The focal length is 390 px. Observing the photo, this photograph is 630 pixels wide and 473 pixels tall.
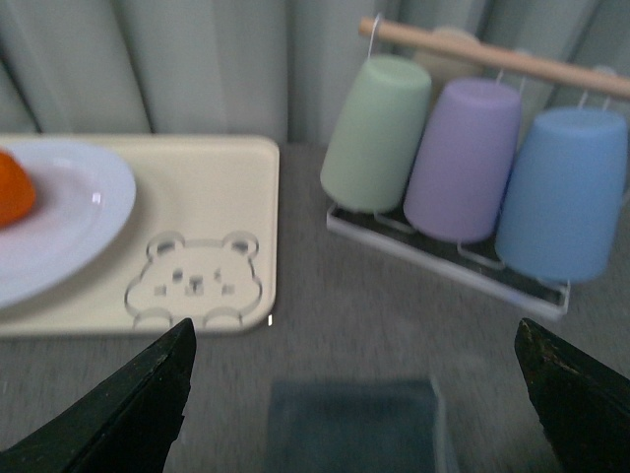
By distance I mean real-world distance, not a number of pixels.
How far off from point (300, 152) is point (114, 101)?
0.23m

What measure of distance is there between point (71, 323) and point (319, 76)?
14.63 inches

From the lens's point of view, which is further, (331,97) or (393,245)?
(331,97)

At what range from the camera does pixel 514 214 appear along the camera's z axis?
29.0 centimetres

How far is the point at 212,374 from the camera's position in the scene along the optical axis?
292mm

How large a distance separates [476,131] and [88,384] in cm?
33.2

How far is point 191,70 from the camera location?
447 mm

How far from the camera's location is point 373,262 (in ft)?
1.23

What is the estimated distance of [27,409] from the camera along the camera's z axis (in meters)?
0.27

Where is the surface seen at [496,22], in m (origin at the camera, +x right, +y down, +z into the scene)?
(0.213, -0.258, 0.457)

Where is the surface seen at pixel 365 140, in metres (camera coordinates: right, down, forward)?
(0.039, -0.079, 0.307)

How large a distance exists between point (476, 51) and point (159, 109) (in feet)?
1.22

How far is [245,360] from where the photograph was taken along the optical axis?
11.86 inches

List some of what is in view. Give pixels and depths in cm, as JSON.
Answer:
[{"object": "grey cloth", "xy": [354, 429], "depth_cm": 25.5}, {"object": "plate", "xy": [69, 218], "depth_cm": 39.6}]

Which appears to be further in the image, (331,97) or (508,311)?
(331,97)

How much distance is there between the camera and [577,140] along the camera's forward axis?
0.24m

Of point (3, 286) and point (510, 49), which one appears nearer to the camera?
point (3, 286)

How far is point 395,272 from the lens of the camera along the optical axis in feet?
1.20
